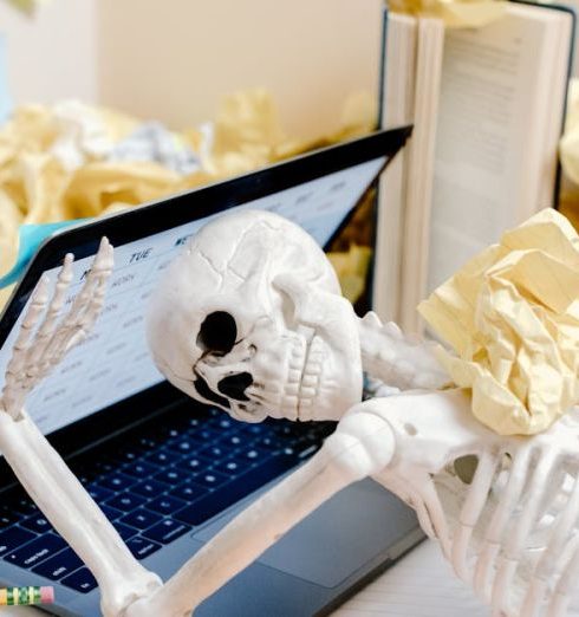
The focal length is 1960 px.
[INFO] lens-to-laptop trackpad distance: 1.17 meters
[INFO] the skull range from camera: 0.96 meters
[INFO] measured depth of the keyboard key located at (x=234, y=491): 1.22 meters
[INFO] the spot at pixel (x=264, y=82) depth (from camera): 1.62 meters
